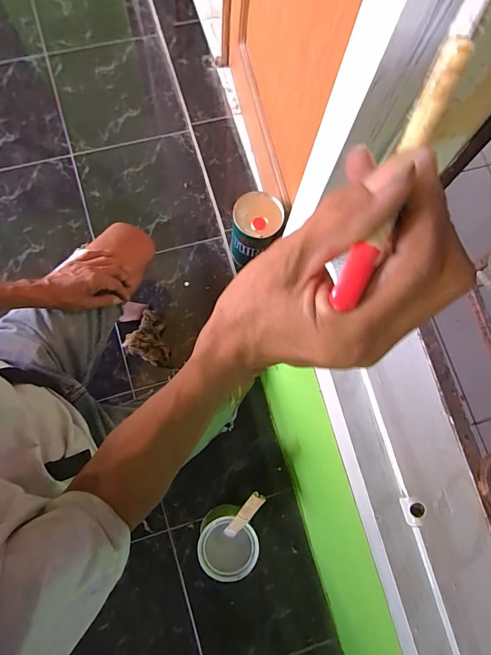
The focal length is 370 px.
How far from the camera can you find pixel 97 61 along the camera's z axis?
1.037m

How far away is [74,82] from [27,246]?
451 millimetres

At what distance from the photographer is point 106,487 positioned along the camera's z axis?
0.292m

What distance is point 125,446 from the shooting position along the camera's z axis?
0.917 feet

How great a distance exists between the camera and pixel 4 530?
24.4cm

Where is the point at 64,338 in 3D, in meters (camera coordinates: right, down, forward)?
(-0.289, 0.025, 0.588)

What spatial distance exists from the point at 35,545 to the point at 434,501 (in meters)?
0.373

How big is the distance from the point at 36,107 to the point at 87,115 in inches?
5.13

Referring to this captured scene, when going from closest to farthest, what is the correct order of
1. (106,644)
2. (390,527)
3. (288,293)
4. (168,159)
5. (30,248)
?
1. (288,293)
2. (390,527)
3. (106,644)
4. (30,248)
5. (168,159)

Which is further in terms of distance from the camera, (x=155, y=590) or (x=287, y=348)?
(x=155, y=590)

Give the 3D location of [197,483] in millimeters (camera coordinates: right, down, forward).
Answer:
(-100, 334, 741)

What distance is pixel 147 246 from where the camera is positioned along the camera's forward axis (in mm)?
711

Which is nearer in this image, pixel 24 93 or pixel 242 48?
pixel 242 48

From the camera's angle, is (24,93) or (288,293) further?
(24,93)

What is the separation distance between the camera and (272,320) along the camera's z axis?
17.4cm

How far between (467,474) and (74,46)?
1287mm

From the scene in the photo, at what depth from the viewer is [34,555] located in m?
0.229

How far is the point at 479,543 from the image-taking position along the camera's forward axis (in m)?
0.367

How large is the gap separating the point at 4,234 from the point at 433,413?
3.111 feet

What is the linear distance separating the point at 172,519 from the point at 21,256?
2.222 ft

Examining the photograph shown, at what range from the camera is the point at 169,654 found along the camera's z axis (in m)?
0.614

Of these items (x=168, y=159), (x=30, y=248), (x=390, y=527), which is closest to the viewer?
(x=390, y=527)

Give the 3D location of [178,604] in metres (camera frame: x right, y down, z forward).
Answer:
(-0.131, 0.546, 0.664)
